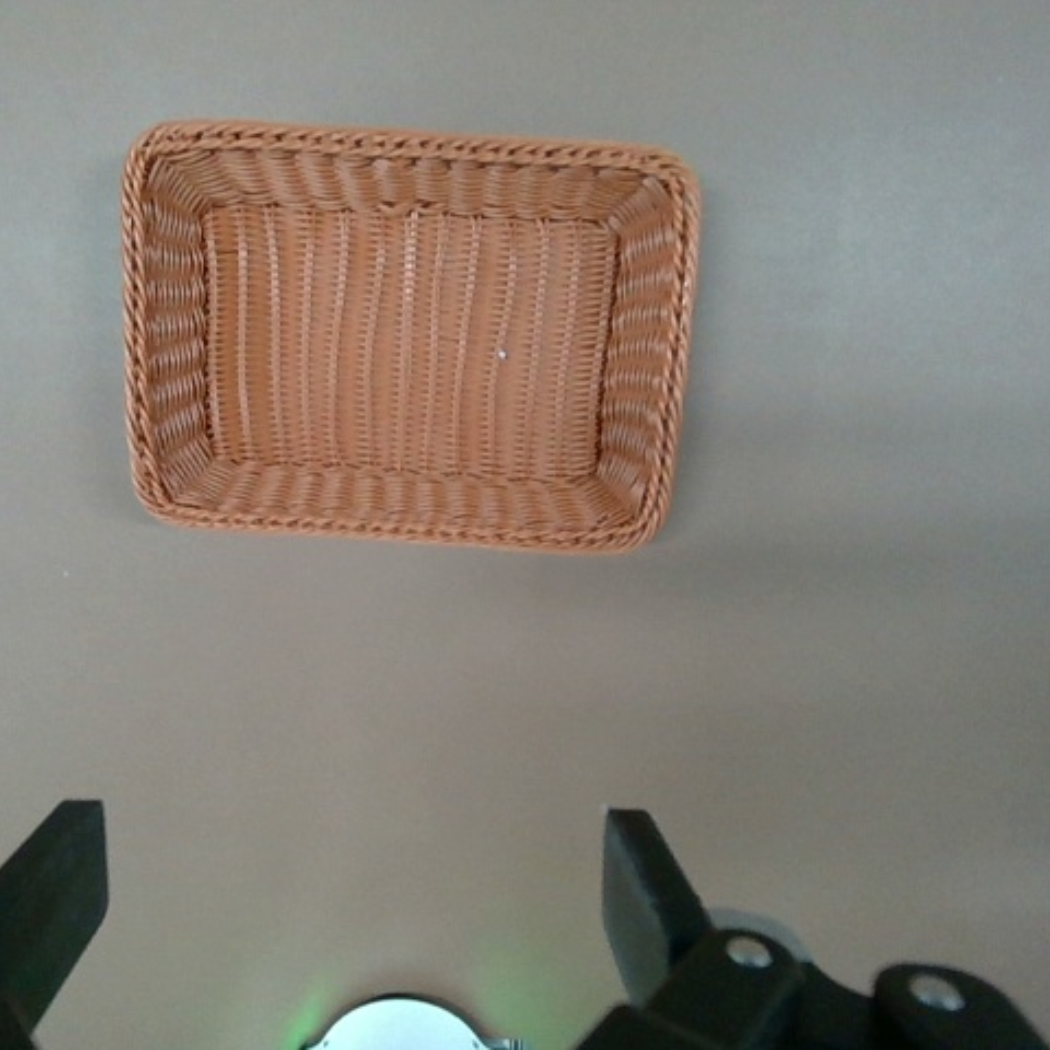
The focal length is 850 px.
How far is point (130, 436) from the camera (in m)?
0.537
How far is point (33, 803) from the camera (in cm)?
66.9
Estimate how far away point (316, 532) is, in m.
0.551
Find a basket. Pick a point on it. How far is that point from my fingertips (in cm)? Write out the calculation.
Where the fingertips would meet: at (356, 854), depth ~ 16.4 cm
Basket: at (399, 333), depth ~ 57.4 cm
Ahead = object depth - fingertip depth = 57.4 - 16.4 = 41.0 cm
Right of the fingertips ~ 0.3 cm
Down from the fingertips ~ -19.8 cm
Total distance = sqrt(ahead**2 + right**2 + down**2) = sqrt(41.0**2 + 0.3**2 + (-19.8)**2) = 45.5 cm
